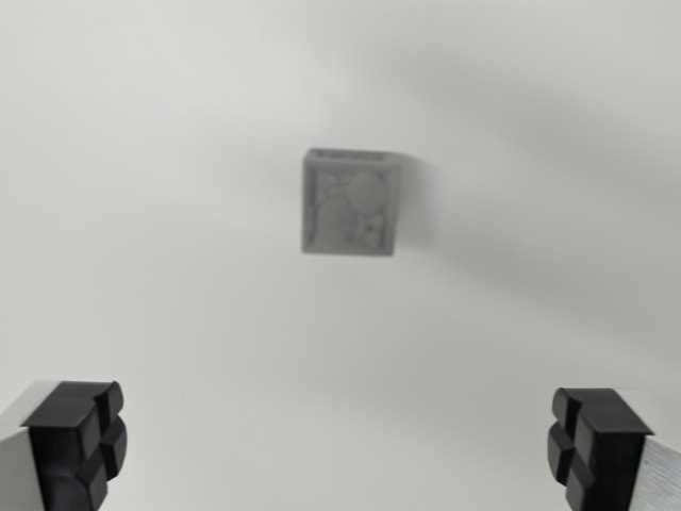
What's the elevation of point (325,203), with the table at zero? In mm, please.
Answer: 49mm
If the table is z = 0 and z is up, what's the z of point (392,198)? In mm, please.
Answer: 50mm
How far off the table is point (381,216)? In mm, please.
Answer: 49mm
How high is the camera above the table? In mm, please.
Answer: 347mm
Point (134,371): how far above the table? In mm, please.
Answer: 0mm
